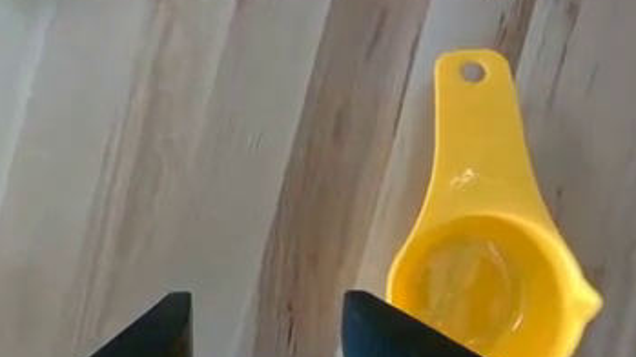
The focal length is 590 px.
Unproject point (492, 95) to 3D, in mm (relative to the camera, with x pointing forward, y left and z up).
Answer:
(250, -67, 32)

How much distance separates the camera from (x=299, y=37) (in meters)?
0.284

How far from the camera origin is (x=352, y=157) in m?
0.279

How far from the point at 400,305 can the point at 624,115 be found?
131 millimetres

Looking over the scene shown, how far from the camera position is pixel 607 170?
0.916 feet

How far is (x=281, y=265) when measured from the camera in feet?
0.901

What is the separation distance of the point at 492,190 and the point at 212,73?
0.447ft

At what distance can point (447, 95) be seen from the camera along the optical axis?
25.0 centimetres

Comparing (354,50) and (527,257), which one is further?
(354,50)

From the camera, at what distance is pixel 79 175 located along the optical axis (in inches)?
10.94

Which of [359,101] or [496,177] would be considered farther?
[359,101]

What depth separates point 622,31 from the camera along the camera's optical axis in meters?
0.285

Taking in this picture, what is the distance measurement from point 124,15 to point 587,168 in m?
0.225

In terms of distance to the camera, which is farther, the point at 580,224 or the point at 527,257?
the point at 580,224

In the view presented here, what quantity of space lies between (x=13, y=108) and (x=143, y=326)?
241 mm

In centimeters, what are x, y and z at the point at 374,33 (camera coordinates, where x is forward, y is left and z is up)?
(28.5, -2.4, 6.6)

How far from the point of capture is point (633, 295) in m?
0.274

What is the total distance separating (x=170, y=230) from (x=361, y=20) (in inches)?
5.23

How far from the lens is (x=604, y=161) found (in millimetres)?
280

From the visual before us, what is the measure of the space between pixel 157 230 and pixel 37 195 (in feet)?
0.212

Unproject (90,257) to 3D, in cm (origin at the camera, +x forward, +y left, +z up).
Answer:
(27.4, 11.1, -3.9)
